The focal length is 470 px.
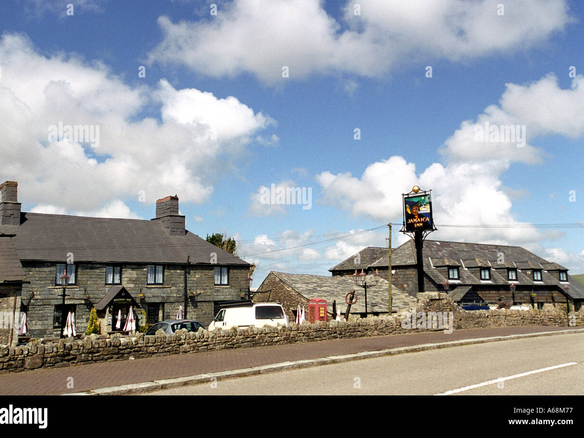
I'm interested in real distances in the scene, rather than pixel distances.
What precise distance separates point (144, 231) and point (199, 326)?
21.9 m

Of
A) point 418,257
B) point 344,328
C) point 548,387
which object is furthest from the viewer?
point 418,257

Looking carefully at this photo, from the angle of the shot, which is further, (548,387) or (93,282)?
(93,282)

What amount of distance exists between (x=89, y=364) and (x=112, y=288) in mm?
20690

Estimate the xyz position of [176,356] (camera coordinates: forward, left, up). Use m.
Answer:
(14.36, 3.52, -4.18)

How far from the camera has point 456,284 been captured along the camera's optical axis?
47.8 meters

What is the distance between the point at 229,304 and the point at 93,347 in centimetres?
1893

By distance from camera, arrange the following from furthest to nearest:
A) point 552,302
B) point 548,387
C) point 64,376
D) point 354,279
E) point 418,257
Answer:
point 552,302, point 354,279, point 418,257, point 64,376, point 548,387

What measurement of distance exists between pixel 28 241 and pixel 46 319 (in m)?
5.34

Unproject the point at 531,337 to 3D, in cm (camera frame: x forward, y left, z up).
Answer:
(2227, -1119, -555)

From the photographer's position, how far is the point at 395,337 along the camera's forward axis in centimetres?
2053

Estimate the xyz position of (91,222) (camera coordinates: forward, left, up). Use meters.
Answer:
(36.34, 15.49, -0.28)

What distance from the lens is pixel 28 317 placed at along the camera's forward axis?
1154 inches

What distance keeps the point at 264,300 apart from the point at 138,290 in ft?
41.1

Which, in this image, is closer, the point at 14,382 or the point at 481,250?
the point at 14,382

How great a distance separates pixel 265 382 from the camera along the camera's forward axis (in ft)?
35.6

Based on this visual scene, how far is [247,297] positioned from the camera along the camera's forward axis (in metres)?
39.3

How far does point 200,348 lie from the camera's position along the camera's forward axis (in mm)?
15159

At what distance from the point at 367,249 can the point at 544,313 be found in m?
26.1

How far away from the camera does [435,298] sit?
24.2 meters

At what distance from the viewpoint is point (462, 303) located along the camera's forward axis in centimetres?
4530
